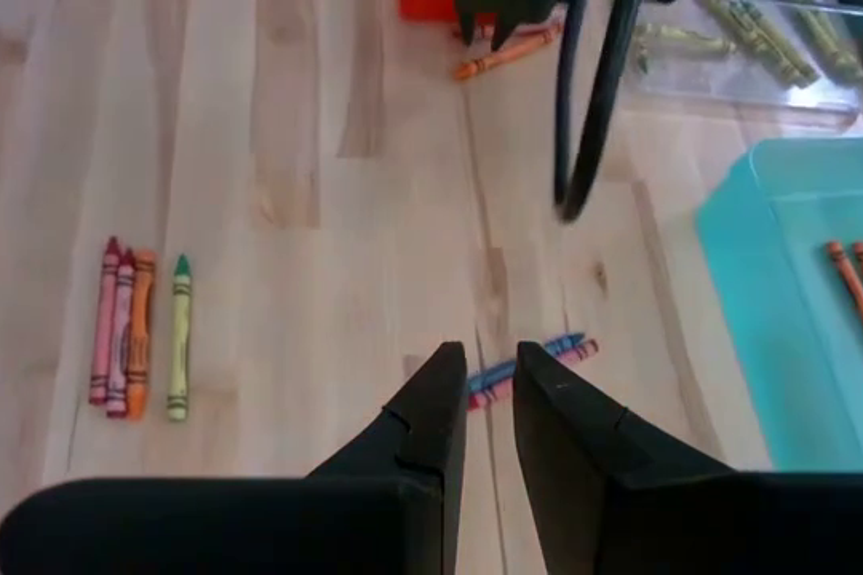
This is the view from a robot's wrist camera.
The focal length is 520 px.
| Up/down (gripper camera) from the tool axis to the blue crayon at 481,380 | down |
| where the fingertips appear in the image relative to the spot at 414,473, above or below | above |
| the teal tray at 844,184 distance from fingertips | 38.7 cm |
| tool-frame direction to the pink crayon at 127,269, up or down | down |
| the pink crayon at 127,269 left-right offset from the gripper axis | left: 18.5 cm |
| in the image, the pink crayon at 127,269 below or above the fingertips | above |
